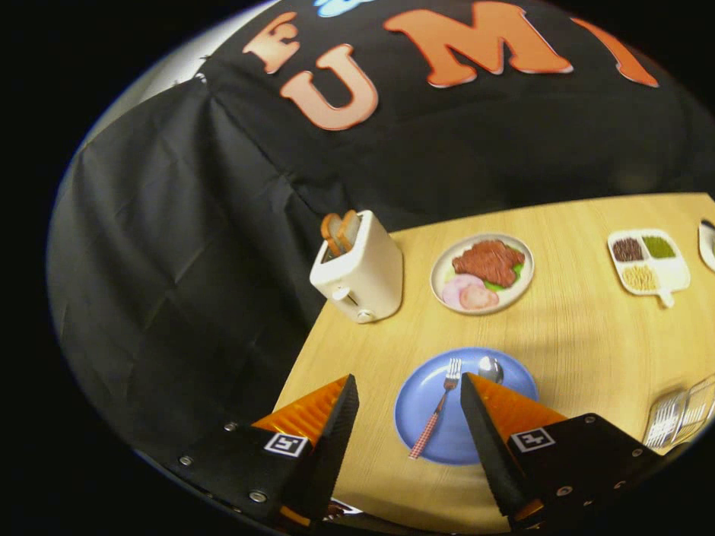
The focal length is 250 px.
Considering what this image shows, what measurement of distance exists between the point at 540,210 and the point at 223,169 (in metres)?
0.98

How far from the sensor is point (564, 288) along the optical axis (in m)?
0.29

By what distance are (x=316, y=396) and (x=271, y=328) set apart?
828 millimetres

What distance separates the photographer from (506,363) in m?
0.27

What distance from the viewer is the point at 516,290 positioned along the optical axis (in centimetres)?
35.0

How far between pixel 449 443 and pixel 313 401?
25.3 cm

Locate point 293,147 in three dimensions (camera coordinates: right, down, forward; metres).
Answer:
(-0.242, -0.471, 0.753)

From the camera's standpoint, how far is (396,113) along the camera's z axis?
0.52m

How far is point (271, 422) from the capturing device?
0.09m

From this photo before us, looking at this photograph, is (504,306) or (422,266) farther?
(422,266)

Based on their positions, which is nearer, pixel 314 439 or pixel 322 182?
pixel 314 439

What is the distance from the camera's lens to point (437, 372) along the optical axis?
0.32 metres

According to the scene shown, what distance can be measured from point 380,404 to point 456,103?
72.9 cm

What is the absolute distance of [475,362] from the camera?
0.981 feet

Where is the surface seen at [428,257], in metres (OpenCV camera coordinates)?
(0.161, -0.029, 0.554)

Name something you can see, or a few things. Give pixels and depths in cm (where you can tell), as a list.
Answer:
- wire cutlery holder [684,413]
- spoon [490,368]: 27.5 cm
- divided white dish [648,261]
- white toaster [363,271]: 42.3 cm
- blue plate [424,420]: 27.5 cm

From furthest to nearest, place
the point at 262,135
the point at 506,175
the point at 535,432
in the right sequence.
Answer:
the point at 262,135 → the point at 506,175 → the point at 535,432

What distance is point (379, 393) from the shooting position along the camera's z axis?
36.2 centimetres
